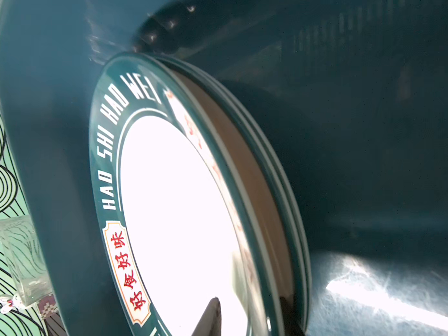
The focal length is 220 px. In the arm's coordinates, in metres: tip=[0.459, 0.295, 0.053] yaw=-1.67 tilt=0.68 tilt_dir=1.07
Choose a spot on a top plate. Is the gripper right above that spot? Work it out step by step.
Top plate: at (175, 209)
Where the gripper would land: (284, 265)
Offset right in the picture: about -0.069 m
Offset up in the picture: about 0.024 m
Picture right, in the arm's axes = (cos(yaw), sin(yaw)) = (cos(-1.67), sin(-1.67)) = (-0.099, -0.995)
Picture up, in the arm's axes = (-sin(yaw), cos(yaw)) = (0.995, -0.099)
Move = offset right * picture right + offset up * picture up = -0.069 * (-0.099, -0.995) + 0.024 * (0.995, -0.099) = (0.031, 0.066) m
New position = tip + move = (0.459, 0.295) + (0.031, 0.066) = (0.490, 0.361) m
Distance to move = sqrt(0.031^2 + 0.066^2) = 0.073 m
Lined up (within 0.02 m)? 0.073 >= 0.02, so no
